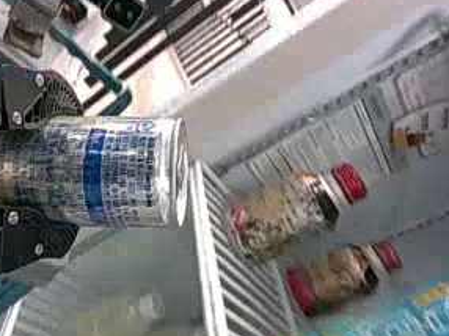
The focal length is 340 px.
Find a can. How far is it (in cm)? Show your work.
Pixel: (94, 170)
Endpoints: (45, 212), (47, 124)
Span in pixels = √((47 − 45)² + (212 − 124)²) = 88 px
True span ≈ 4.1 cm
Distance = focal length × true span / span in pixels = 340 × 4.1 / 88 = 15.8 cm
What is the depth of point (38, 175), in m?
0.15
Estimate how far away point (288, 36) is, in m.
0.32
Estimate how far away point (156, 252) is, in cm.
48.3
